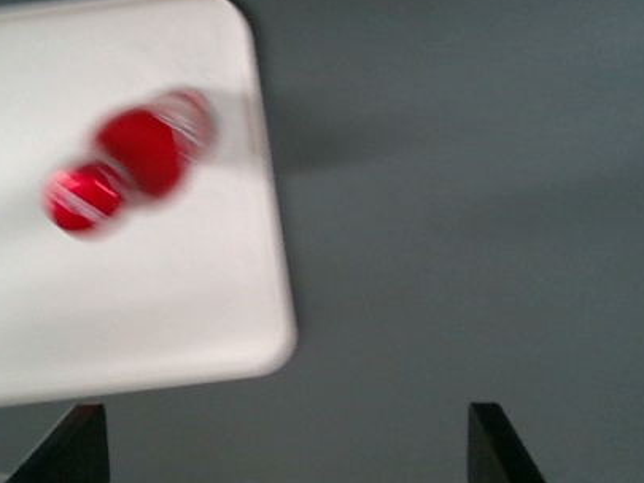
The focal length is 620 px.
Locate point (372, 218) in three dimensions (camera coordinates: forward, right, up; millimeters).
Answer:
(427, 35, 16)

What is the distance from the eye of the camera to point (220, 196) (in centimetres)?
41.3

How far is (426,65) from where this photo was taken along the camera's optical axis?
0.395 meters

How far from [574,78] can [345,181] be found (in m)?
0.168

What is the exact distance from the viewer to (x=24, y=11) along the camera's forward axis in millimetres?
368

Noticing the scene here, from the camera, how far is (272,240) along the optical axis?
0.425 meters

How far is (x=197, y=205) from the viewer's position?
415 millimetres

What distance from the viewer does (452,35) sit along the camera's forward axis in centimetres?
38.9

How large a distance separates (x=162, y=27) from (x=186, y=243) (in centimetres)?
14.4

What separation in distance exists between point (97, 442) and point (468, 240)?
337 millimetres

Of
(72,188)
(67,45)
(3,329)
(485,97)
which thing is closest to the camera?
(72,188)

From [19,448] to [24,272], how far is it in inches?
5.83

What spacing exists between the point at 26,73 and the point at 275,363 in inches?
10.26

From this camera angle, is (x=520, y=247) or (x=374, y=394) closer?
(x=520, y=247)

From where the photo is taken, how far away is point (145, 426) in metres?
0.472

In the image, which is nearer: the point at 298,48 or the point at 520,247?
the point at 298,48

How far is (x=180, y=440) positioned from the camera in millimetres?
478

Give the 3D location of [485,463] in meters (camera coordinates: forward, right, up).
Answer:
(0.122, 0.032, -0.043)

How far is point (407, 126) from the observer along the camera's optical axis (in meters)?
0.407

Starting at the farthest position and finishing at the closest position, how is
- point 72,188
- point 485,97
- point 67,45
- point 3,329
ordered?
point 3,329, point 485,97, point 67,45, point 72,188

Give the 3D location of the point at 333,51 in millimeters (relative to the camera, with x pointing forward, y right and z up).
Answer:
(388, 7, 123)

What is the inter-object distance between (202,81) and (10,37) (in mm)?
122
